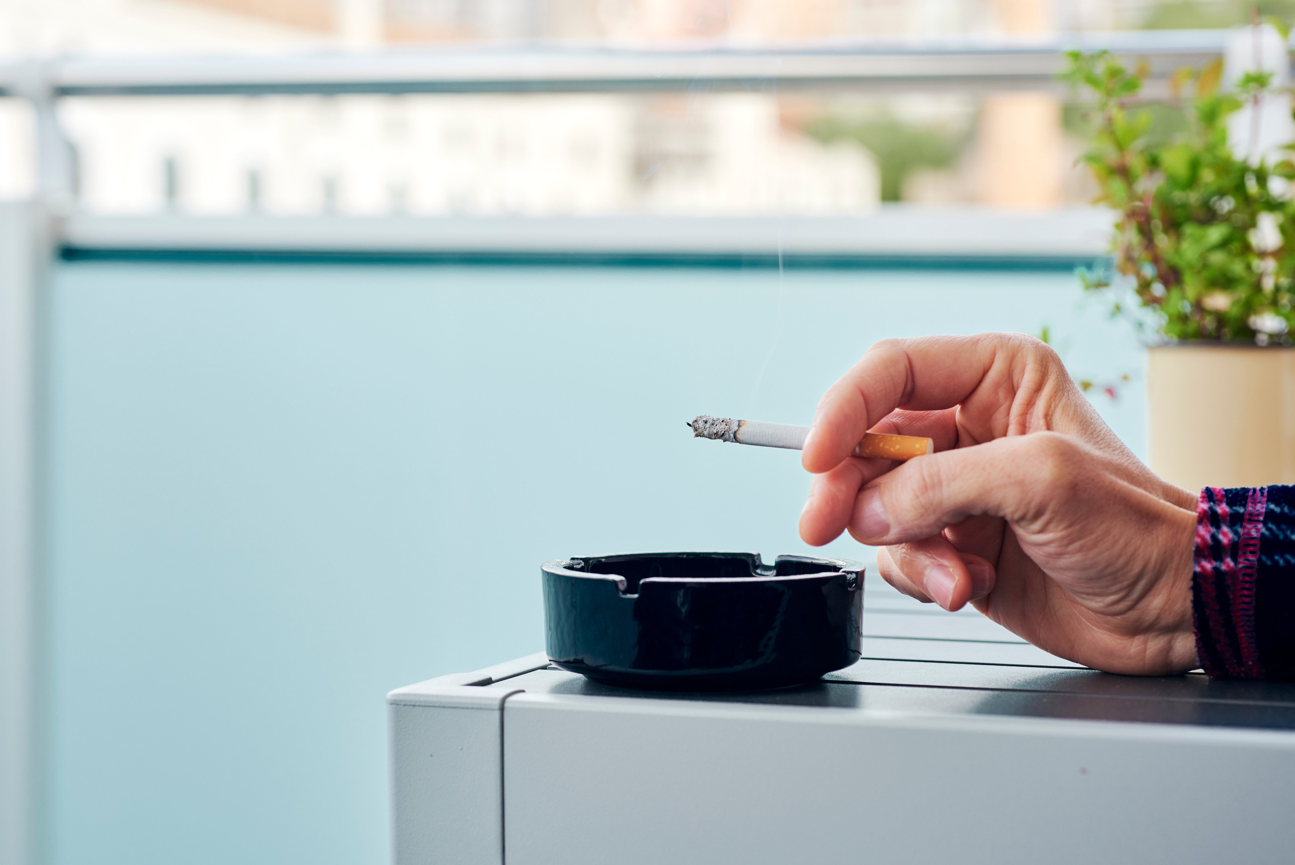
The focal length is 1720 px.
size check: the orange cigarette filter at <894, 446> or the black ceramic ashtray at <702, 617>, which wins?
The bigger one is the black ceramic ashtray.
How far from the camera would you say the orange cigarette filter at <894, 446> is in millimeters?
It's about 607 mm away.
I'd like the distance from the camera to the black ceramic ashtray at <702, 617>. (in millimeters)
About 544 mm from the camera.
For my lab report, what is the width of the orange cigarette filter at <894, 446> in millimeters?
I'd estimate 8 mm.
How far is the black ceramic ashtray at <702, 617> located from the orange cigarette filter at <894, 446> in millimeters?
Looks like 108 mm.
